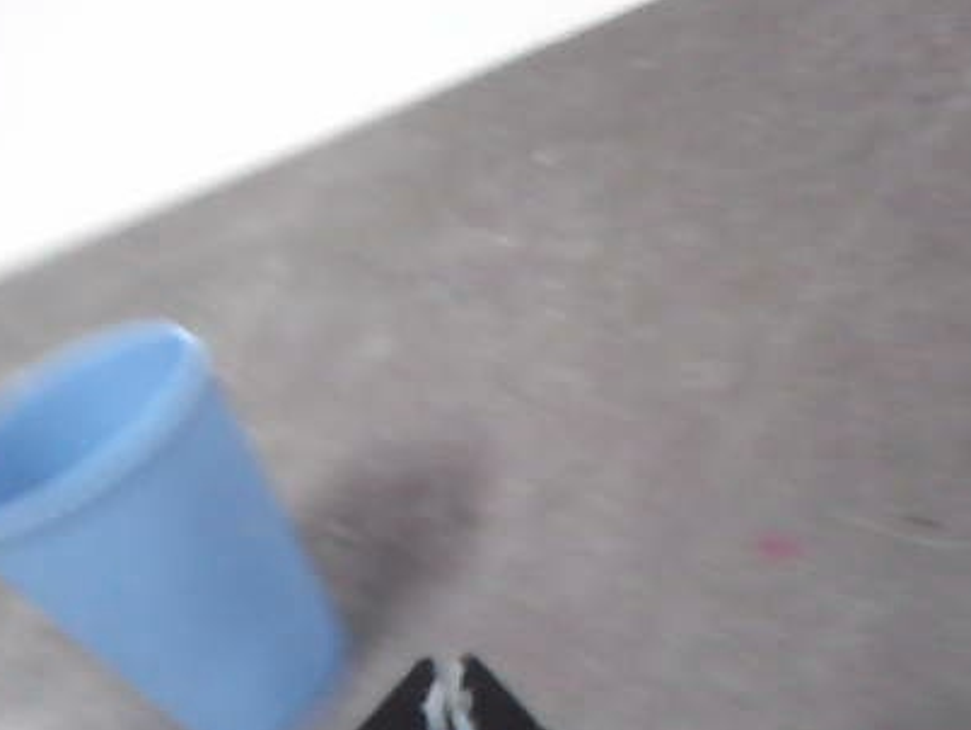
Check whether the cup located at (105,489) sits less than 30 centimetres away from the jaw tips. yes
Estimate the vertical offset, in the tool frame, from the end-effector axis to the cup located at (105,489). down 2.4 centimetres
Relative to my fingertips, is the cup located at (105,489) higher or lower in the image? higher
